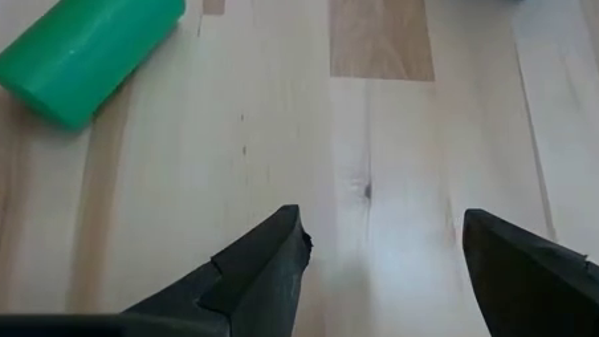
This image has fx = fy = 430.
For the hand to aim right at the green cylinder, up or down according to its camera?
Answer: Needs to go up.
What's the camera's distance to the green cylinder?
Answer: It's about 13.4 cm away.
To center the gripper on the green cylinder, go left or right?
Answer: I'd say left.
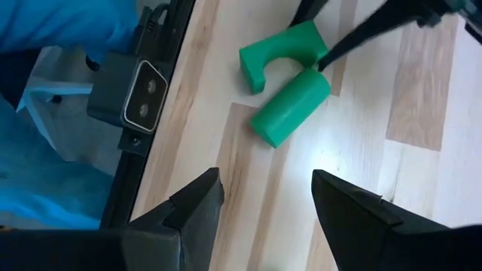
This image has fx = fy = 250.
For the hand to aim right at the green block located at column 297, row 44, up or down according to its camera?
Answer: Needs to go up.
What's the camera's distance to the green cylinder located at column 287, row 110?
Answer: It's about 17.7 cm away.
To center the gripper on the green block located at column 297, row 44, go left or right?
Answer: I'd say right.
